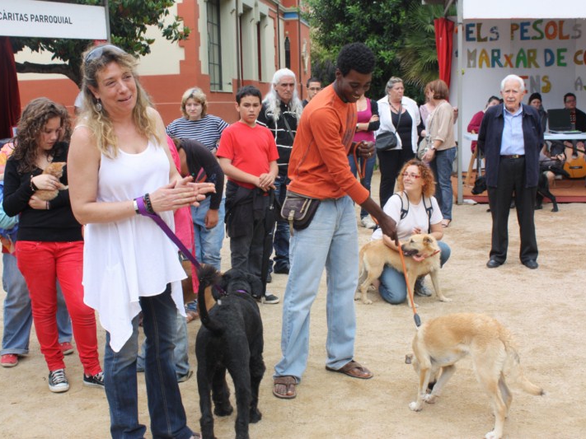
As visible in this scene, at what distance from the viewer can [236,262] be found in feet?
18.7

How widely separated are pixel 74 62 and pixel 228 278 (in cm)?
1228

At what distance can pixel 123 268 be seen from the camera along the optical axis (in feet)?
9.34

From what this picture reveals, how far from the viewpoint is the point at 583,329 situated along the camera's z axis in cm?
504

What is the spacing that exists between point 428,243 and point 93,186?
360 centimetres

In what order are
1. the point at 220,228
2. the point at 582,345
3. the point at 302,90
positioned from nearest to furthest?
the point at 582,345
the point at 220,228
the point at 302,90

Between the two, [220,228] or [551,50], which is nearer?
[220,228]

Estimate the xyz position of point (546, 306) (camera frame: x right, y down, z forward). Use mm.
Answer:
(2223, 768, 5638)

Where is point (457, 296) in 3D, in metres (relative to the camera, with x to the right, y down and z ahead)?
(1.56, 0.73, 6.08)

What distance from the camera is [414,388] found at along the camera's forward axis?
4.08 m

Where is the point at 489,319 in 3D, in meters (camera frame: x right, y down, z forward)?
(1.09, 0.56, 3.56)

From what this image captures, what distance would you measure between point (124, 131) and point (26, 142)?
150 centimetres

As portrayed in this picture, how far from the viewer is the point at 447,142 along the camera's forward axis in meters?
9.10

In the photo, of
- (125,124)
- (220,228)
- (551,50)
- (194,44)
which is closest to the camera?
(125,124)

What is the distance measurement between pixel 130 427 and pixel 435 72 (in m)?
13.4

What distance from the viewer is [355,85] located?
3.73m

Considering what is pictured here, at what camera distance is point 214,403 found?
12.4 feet

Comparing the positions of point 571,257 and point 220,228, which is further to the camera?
point 571,257

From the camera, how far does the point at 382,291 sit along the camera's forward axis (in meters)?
6.04

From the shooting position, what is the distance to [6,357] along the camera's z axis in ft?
15.3

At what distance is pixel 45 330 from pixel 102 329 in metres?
1.21

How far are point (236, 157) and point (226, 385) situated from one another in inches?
98.5

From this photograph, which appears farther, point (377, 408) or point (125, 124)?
point (377, 408)
